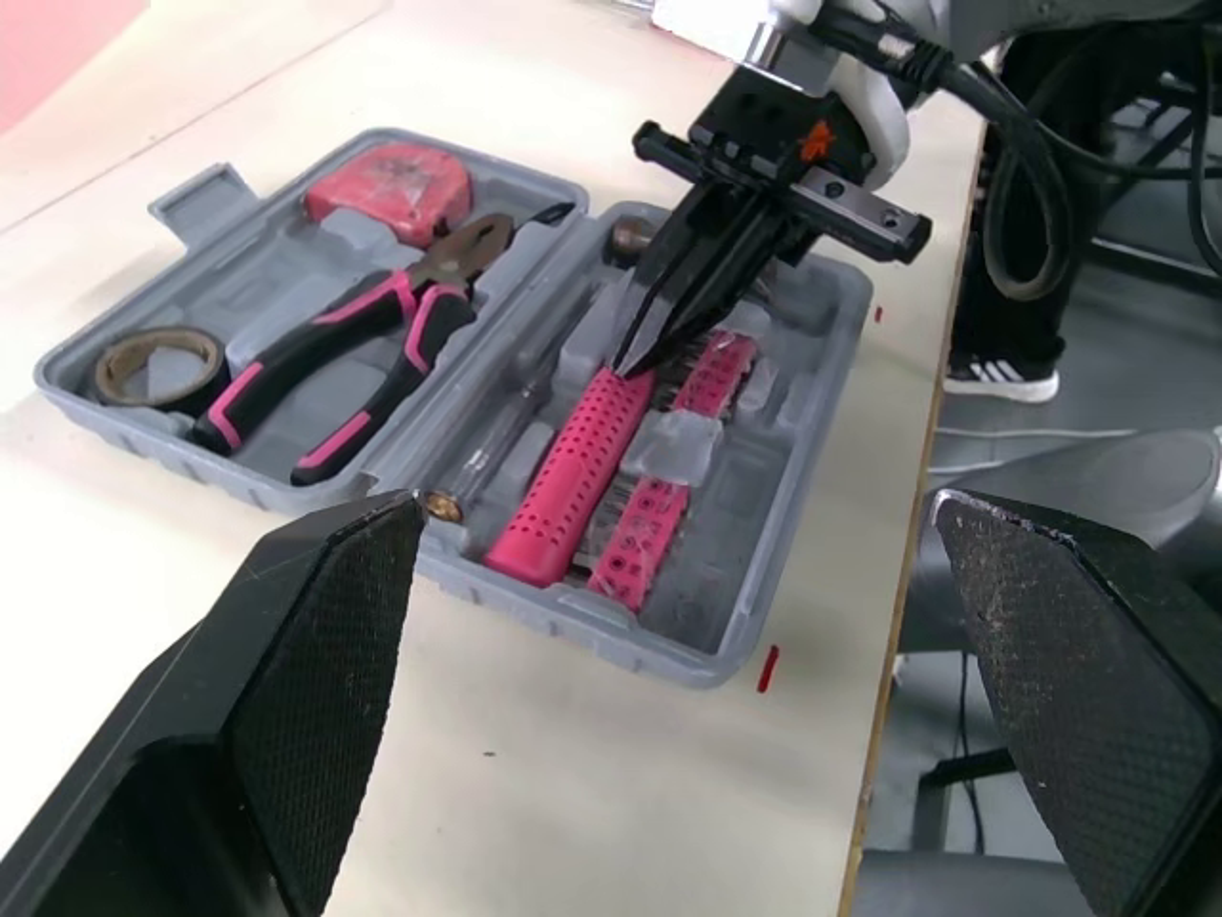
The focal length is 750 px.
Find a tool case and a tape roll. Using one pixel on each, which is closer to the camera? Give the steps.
Tool case: at (260, 268), depth ≈ 29.7 cm
Tape roll: at (125, 358), depth ≈ 25.9 cm
Comparison: 25.9 < 29.7
Closer: tape roll
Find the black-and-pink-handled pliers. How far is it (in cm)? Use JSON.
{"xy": [426, 297], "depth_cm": 28.1}
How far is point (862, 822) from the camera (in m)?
0.197
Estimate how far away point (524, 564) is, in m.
0.212
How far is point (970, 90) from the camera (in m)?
0.215
